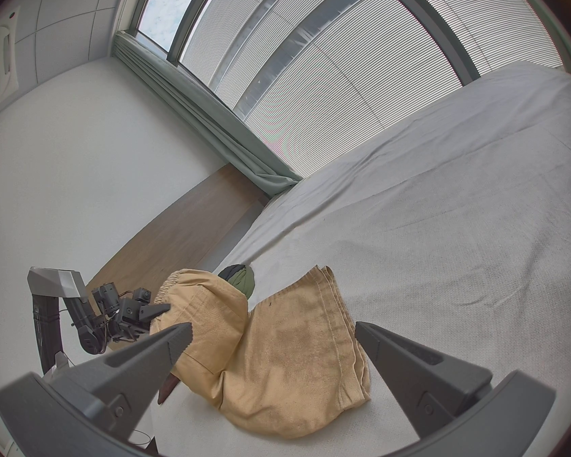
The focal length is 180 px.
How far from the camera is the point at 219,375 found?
0.765 feet

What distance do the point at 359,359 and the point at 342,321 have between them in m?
0.061

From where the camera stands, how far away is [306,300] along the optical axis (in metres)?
0.286

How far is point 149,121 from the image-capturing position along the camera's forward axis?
1.022 m

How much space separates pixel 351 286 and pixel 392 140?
0.644 meters

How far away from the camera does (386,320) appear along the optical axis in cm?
17.6

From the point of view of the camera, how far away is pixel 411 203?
0.290 meters

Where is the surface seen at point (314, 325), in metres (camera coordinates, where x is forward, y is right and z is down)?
(0.235, 0.044, 0.141)

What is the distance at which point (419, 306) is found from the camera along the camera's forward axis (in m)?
0.159

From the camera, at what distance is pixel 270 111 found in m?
1.082

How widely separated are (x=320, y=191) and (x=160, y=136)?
126.1 cm

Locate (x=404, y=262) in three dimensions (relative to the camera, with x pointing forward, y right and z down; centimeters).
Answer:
(21.8, 16.7, 4.5)

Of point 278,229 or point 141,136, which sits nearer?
point 278,229

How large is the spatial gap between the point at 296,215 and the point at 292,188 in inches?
23.86

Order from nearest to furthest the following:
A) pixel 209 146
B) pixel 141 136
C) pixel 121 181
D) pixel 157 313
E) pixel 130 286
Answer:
pixel 157 313 < pixel 130 286 < pixel 121 181 < pixel 141 136 < pixel 209 146

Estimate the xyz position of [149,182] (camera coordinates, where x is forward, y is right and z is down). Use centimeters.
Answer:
(93.3, -88.0, -31.3)

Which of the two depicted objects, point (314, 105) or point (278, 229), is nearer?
point (278, 229)

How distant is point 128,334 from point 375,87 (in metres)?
1.399

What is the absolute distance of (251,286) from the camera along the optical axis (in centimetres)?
49.2

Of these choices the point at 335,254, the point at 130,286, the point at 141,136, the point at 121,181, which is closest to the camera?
the point at 335,254

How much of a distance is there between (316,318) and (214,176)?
4.165 ft

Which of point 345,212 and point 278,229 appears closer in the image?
point 345,212

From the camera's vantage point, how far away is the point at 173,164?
3.524 feet
